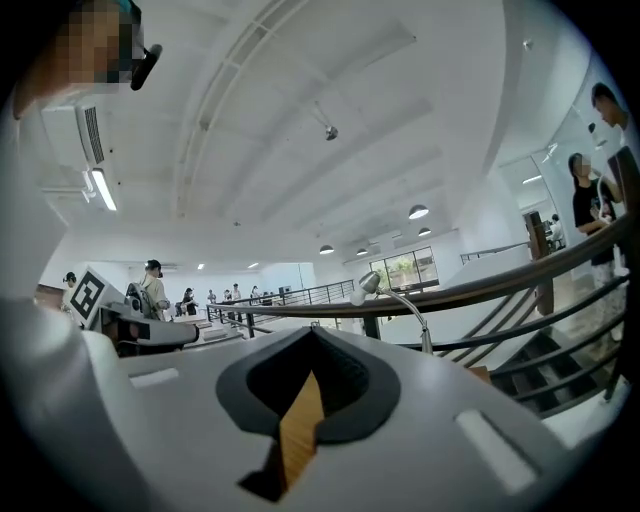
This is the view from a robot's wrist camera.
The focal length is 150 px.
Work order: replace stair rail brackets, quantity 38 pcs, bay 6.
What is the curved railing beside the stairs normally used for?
It keeps people from falling and gives them something to hold.
Does the lamp at <373, 283> or point <375, 117> sit farther from the camera?
point <375, 117>
From the camera, how far is point <314, 123> in feet? Round it. Leave out the unit.
7
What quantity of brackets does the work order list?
38 pcs
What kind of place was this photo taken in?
It was taken indoors, in a large, open white room next to a stairwell.
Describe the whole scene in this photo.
A wide fisheye view shows a bright, white-walled room with a high white ceiling and several people standing around in the background. A curved dark railing runs beside a stairwell on the right, and a person with a blurred face is close to the camera at the upper left. At the bottom is a pale gripper body with a black and tan piece in the middle.
